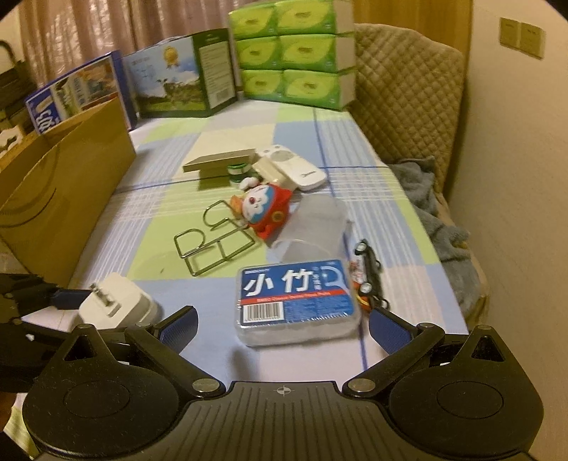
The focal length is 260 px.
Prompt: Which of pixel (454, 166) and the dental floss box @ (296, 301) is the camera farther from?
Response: pixel (454, 166)

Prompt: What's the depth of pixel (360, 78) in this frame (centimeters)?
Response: 56.4 centimeters

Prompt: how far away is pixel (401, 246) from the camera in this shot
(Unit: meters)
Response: 0.240 meters

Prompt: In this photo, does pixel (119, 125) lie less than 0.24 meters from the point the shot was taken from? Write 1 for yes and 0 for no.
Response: 0

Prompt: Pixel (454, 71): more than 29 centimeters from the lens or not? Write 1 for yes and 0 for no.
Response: 1

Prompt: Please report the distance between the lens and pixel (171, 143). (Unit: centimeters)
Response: 45.2 centimeters

